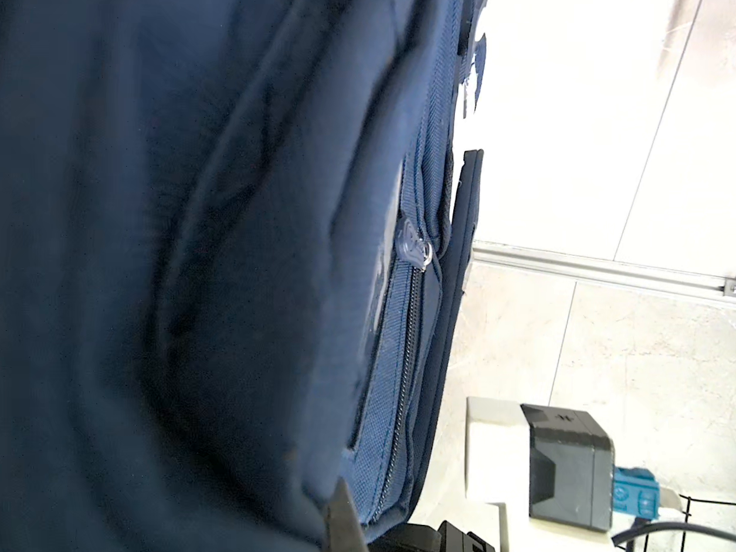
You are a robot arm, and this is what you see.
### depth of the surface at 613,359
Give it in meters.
Approximately 0.770 m.

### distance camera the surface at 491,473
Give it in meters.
I'd say 0.138 m.

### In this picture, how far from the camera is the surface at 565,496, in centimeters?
13.4 cm or so.

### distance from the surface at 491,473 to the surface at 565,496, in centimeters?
I get 2.2 cm.

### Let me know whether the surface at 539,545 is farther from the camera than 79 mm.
yes

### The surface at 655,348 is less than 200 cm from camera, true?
yes

